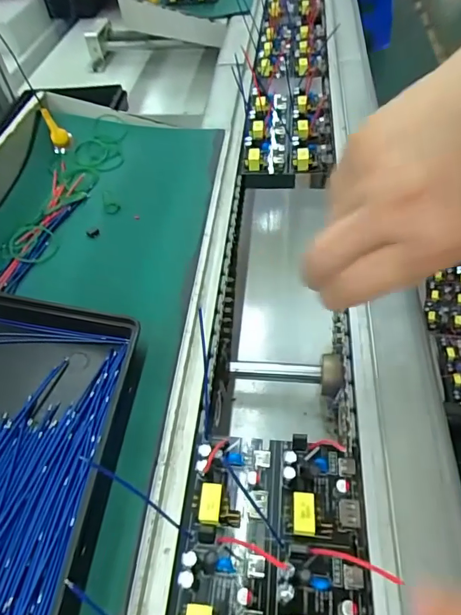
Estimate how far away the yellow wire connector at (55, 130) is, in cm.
42.3
